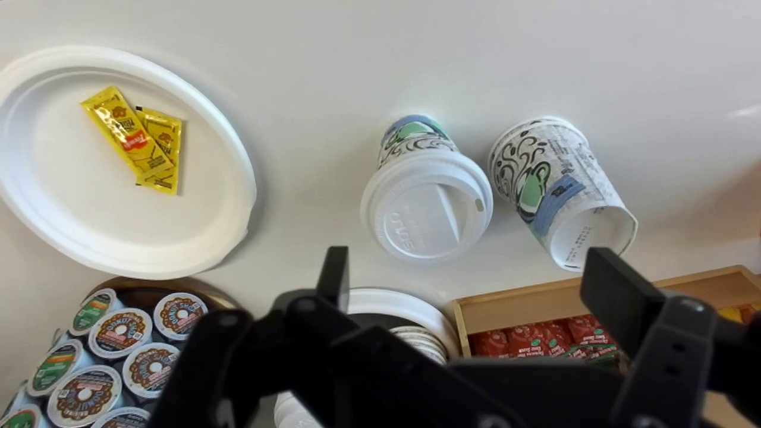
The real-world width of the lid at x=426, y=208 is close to 8.3 centimetres.
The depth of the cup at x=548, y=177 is 32.8 centimetres.
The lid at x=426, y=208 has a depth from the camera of 28.7 centimetres.
